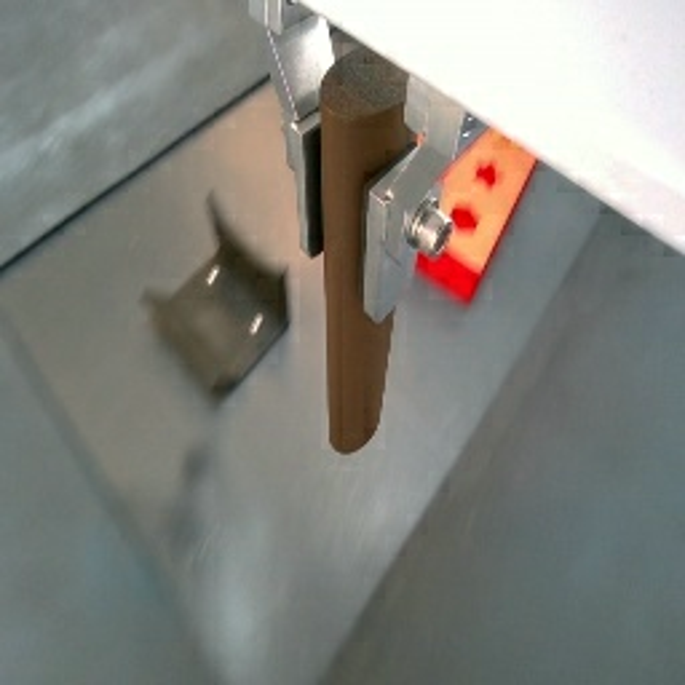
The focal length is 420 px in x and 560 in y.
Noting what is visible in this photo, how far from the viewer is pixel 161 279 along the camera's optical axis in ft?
1.635

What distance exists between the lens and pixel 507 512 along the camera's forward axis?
335 mm

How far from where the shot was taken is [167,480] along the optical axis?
402mm

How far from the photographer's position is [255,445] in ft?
1.375

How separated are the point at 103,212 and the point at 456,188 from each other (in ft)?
1.476

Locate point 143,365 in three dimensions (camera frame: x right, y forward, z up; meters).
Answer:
(-0.208, 0.451, -0.019)

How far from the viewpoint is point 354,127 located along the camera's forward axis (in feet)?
0.381

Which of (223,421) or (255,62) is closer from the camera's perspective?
(223,421)

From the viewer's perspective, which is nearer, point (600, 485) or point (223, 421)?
point (600, 485)

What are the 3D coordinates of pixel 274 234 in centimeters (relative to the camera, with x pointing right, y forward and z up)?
(-7.7, 53.3, 10.4)

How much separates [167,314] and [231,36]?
0.374 metres

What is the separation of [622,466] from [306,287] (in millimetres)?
336

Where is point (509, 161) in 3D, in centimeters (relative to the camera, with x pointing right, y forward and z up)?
(22.3, 52.8, 17.2)

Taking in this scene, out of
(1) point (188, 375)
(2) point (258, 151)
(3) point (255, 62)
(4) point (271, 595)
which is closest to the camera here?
(4) point (271, 595)

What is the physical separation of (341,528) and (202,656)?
13.9 centimetres

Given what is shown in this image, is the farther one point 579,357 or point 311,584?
point 579,357

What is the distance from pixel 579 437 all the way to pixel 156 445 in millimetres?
388

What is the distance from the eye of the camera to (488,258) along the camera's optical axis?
47.1 centimetres

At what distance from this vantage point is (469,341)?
1.564 ft

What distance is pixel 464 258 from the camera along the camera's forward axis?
0.461 m

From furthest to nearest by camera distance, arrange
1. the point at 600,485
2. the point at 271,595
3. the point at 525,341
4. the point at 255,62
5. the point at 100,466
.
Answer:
the point at 255,62
the point at 525,341
the point at 100,466
the point at 271,595
the point at 600,485

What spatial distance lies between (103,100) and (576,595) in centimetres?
64.4

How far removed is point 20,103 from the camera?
49.8cm
